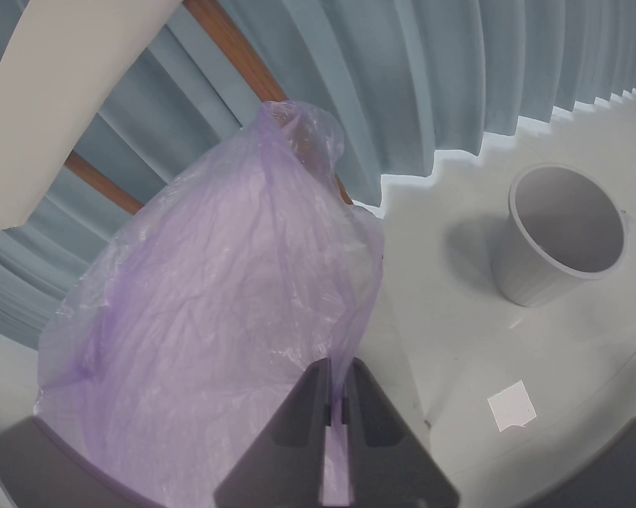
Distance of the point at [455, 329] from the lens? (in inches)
Roughly 16.9 in from the viewpoint.
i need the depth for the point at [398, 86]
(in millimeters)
About 410 mm from the camera.
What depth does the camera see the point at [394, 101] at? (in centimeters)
Roughly 45.1 cm from the viewpoint.
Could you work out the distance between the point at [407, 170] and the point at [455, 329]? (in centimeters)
Roughly 48.8 cm in a straight line.
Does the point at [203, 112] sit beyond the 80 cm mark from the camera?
Nope.
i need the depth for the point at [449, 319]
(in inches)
Estimated at 17.6 in.
